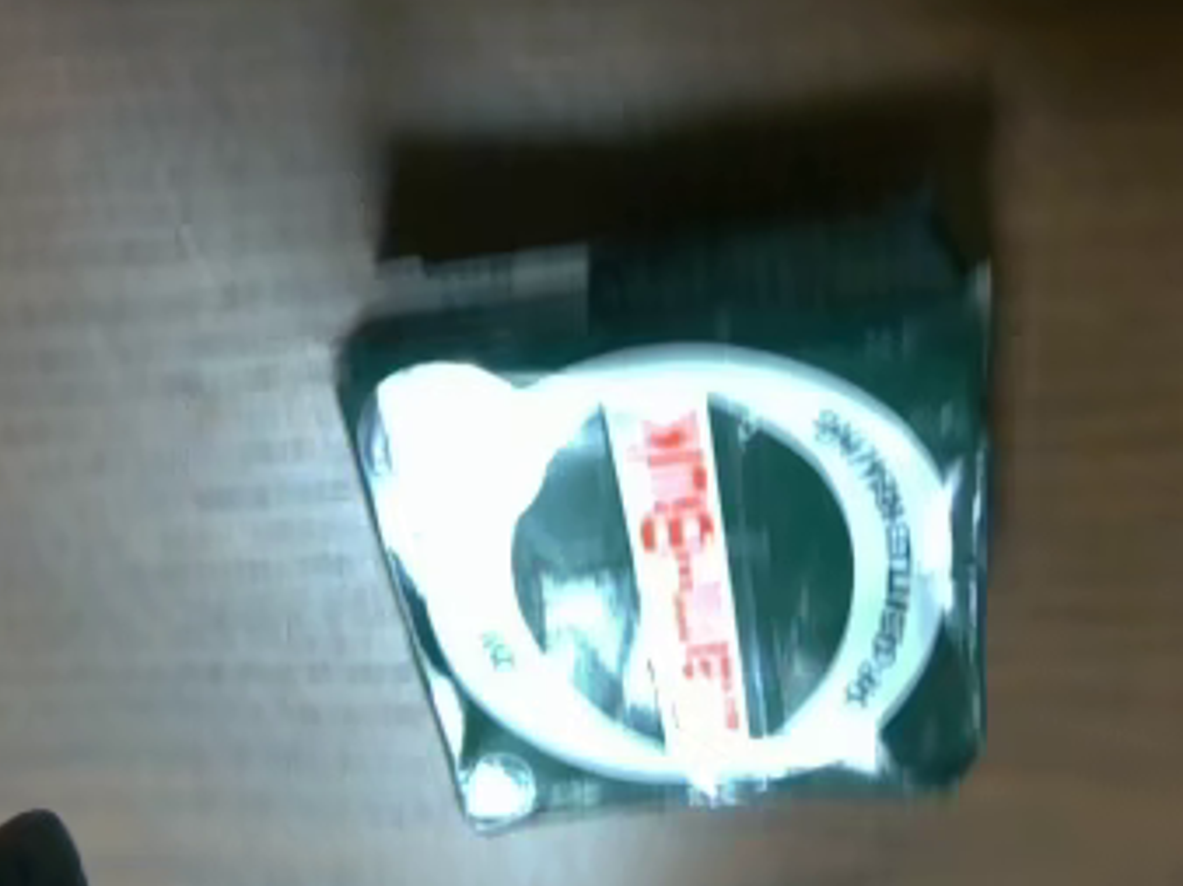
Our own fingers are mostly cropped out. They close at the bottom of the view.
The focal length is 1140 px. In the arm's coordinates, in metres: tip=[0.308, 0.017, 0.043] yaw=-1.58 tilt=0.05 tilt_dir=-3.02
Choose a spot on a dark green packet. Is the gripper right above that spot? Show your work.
Dark green packet: pixel (642, 411)
Going straight down, the gripper lands at: (611, 650)
Error right in the image ≈ 0.003 m
Error up in the image ≈ 0.029 m
Image right, in the arm's axes = (cos(yaw), sin(yaw)) = (cos(-1.58), sin(-1.58)) = (-0.009, -1.000)
Image up, in the arm's axes = (-sin(yaw), cos(yaw)) = (1.000, -0.009)
Move = error right * image right + error up * image up = 0.003 * (-0.009, -1.000) + 0.029 * (1.000, -0.009) = (0.029, -0.003) m
Target = tip + move = (0.308, 0.017) + (0.029, -0.003) = (0.337, 0.014) m
Distance to move = sqrt(0.029^2 + (-0.003)^2) = 0.029 m
Lined up (within 0.02 m)? 0.029 >= 0.02, so no
